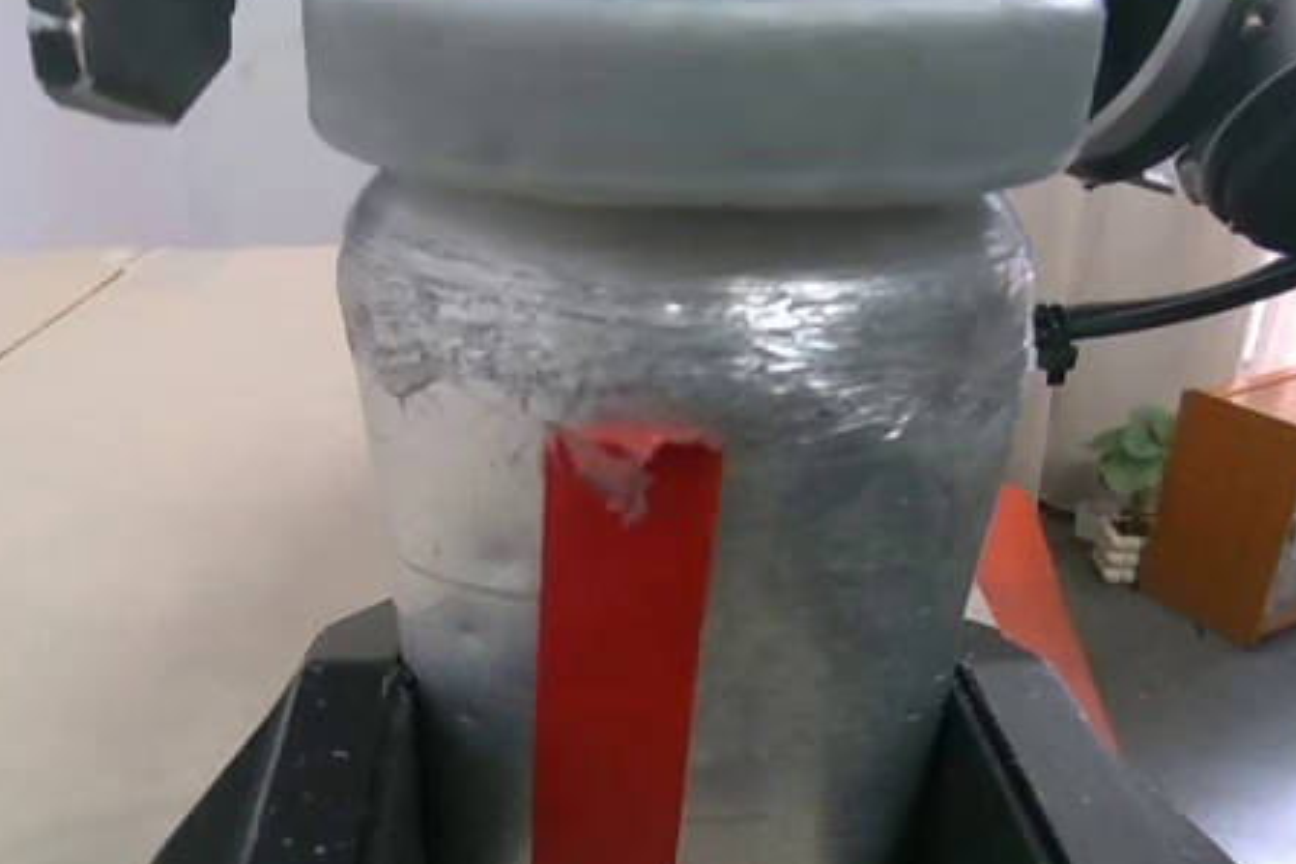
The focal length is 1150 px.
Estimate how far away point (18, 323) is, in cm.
51.7
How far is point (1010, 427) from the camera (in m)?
0.070
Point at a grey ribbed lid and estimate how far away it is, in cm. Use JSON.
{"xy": [648, 79], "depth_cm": 5.6}
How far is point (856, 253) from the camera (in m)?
0.061
